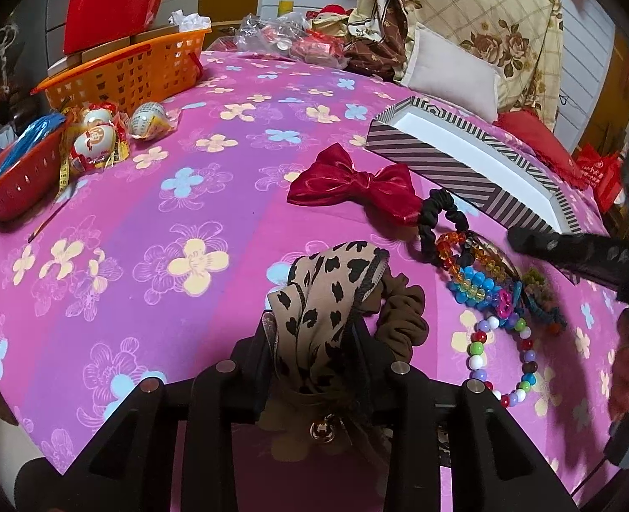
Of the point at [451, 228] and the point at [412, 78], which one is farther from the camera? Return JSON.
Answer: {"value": "point at [412, 78]"}
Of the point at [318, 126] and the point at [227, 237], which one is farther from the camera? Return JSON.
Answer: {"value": "point at [318, 126]"}
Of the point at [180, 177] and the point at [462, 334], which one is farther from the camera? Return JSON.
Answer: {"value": "point at [180, 177]"}
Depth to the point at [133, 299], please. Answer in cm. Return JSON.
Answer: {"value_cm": 12.1}
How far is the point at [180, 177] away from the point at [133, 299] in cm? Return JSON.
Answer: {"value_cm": 11.7}
